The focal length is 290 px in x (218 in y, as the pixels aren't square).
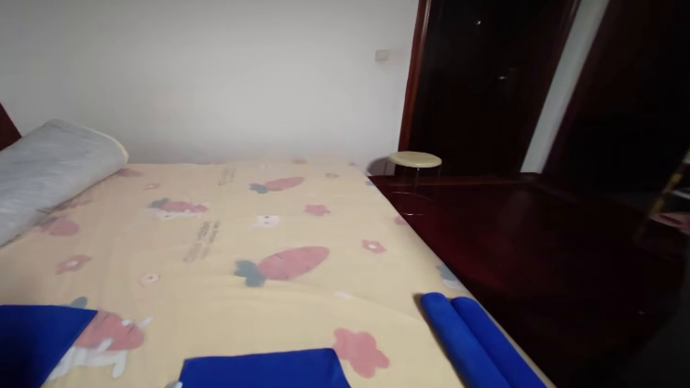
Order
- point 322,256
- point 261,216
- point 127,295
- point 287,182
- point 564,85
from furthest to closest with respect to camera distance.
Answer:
point 564,85
point 287,182
point 261,216
point 322,256
point 127,295

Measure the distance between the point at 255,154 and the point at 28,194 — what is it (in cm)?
111.0

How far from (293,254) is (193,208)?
507 millimetres

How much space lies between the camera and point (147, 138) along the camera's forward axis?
1.531m

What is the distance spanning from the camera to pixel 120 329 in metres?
0.625

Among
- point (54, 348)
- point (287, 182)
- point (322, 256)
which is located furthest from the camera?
point (287, 182)

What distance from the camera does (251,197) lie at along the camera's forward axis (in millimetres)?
1242

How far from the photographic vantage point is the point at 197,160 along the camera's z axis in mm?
1564

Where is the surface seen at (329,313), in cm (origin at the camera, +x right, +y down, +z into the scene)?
(-4.8, 34.9, 75.4)

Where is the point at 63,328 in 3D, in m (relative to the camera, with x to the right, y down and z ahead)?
(-0.634, 0.421, 0.595)

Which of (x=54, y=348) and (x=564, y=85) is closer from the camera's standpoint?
(x=54, y=348)

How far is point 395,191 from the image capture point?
2.582m

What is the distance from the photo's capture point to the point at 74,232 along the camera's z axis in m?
0.883

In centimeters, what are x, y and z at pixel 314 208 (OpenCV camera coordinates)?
(-12.5, 7.3, 120.1)

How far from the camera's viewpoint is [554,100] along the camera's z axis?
266.3 cm

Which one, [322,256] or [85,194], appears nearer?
[322,256]

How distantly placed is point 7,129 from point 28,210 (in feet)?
2.882

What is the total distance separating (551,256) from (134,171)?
2297 mm

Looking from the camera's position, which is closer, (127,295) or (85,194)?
(127,295)

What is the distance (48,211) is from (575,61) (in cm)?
337.9

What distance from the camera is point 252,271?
848 mm

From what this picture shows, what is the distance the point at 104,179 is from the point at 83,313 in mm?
1043

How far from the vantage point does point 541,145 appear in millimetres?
2974
